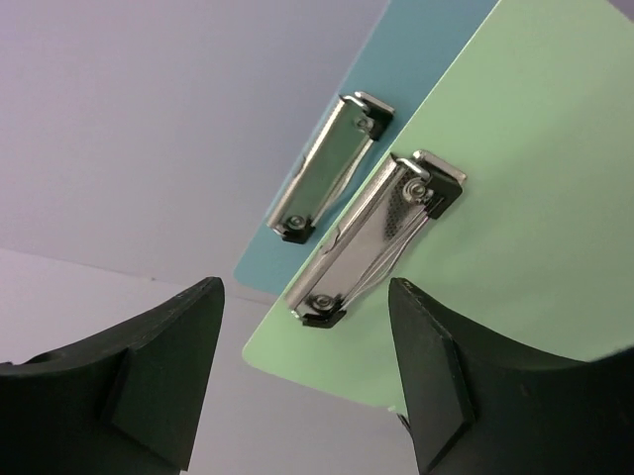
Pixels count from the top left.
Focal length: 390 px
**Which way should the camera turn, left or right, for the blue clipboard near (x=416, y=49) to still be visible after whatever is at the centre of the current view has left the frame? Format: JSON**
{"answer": "right"}

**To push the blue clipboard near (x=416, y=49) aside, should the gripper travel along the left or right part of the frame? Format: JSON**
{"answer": "right"}

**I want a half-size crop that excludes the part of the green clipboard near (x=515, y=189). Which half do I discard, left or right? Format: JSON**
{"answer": "right"}

